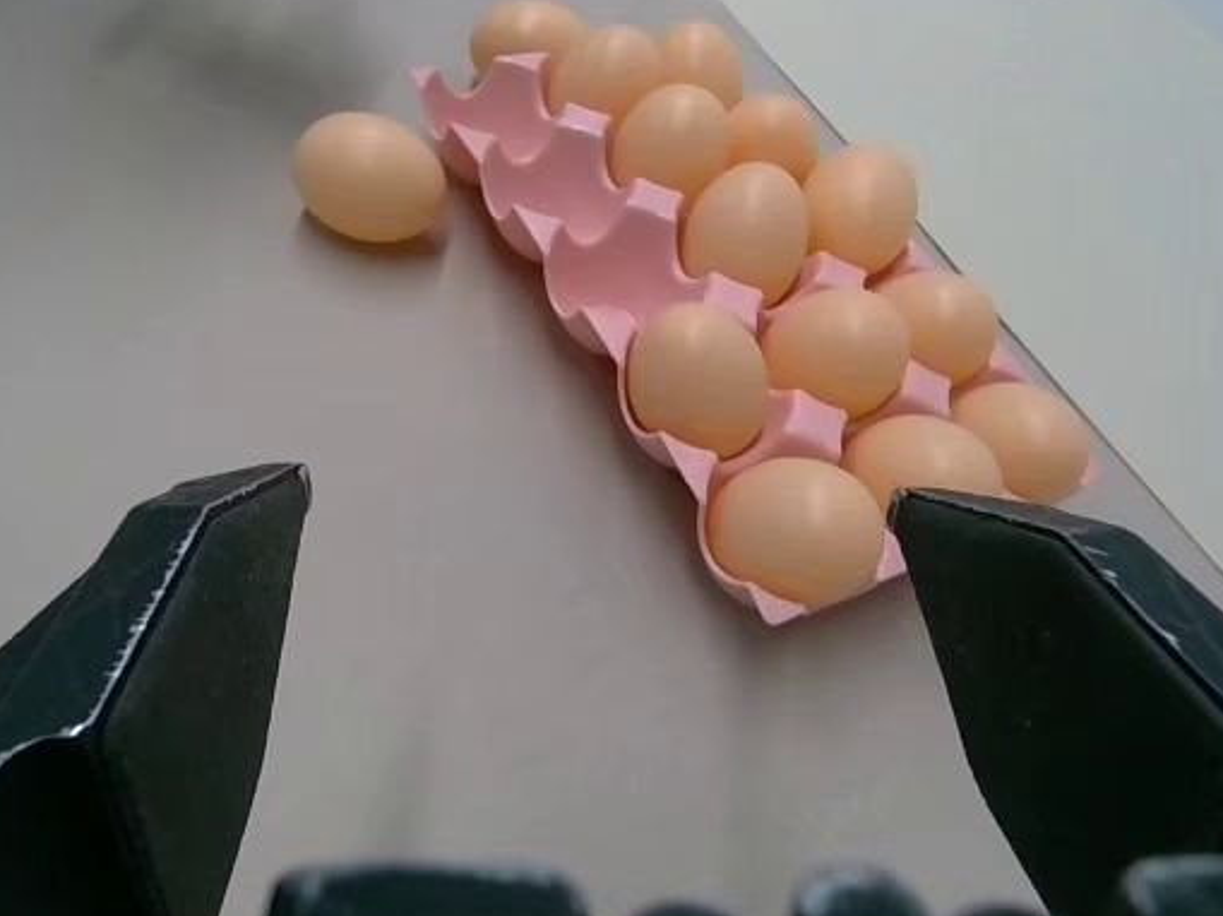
the egg @ 366,171 grip opening	4.7cm
